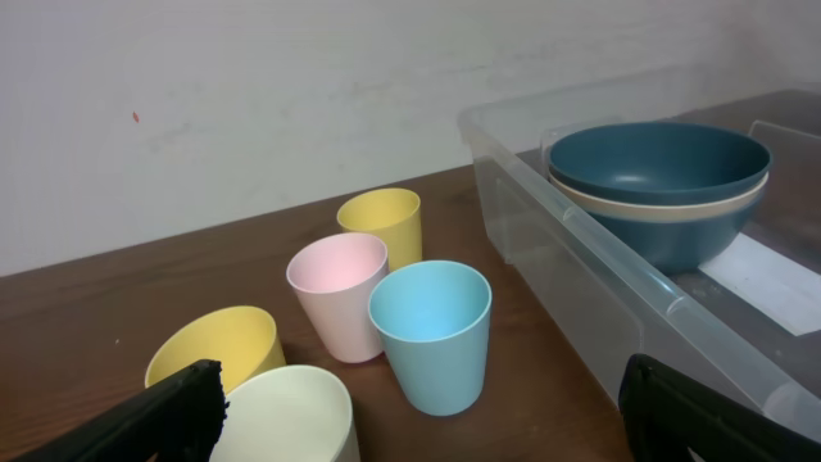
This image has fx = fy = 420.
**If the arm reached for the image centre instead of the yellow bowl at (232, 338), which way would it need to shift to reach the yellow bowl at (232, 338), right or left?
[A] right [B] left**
[B] left

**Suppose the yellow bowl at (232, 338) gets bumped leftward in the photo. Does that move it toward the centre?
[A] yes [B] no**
[B] no

